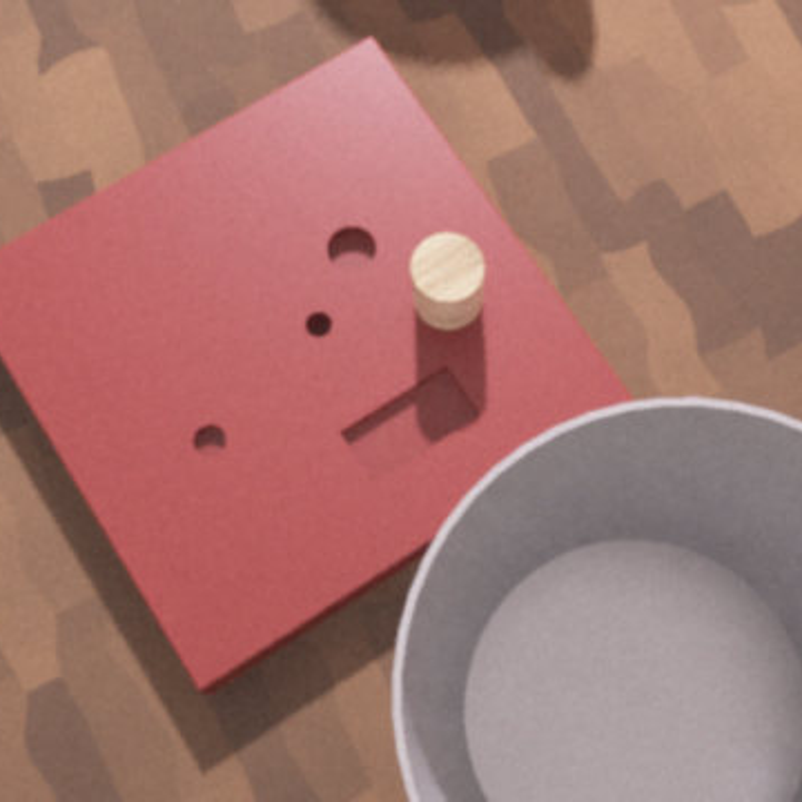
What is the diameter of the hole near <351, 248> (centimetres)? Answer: 1.3
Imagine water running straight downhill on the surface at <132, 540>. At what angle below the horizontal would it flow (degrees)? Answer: 0
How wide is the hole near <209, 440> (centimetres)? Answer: 0.8
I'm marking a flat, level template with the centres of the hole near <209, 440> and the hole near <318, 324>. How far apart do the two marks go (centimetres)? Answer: 3.9
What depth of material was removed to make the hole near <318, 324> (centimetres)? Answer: 0.8
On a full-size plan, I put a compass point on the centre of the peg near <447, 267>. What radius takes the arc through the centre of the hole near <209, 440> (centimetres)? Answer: 6.8
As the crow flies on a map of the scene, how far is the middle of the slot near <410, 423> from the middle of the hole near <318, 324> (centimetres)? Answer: 3.4
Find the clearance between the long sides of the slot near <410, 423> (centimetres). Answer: 1.5
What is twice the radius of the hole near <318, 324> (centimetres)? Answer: 0.7
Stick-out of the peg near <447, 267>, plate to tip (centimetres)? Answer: 2.0
